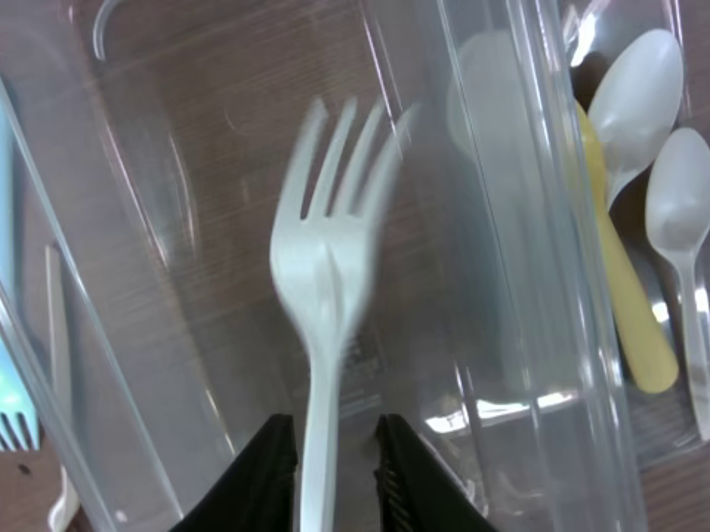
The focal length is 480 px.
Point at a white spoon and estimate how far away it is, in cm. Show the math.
Location: (638, 101)
Edges: (607, 168), (669, 33)
Size in pixels = √((669 − 607)² + (168 − 33)²) = 149 px
Real size ≈ 5.9 cm
Depth = focal length × real size ÷ size in pixels = 480 × 5.9 ÷ 149 = 19.0 cm
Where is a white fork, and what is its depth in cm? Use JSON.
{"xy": [326, 243], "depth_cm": 20.5}
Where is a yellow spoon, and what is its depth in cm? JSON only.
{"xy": [647, 352], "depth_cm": 23.0}
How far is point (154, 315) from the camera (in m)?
0.208
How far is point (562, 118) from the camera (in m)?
0.207
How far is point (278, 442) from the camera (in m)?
0.086
